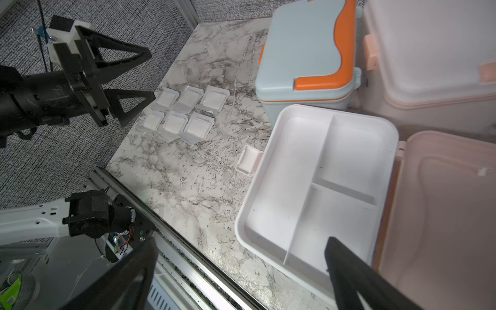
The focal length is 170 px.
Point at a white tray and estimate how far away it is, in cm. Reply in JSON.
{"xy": [316, 174], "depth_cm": 25.7}
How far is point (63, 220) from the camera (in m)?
0.359
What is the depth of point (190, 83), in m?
0.670
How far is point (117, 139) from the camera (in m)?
0.726
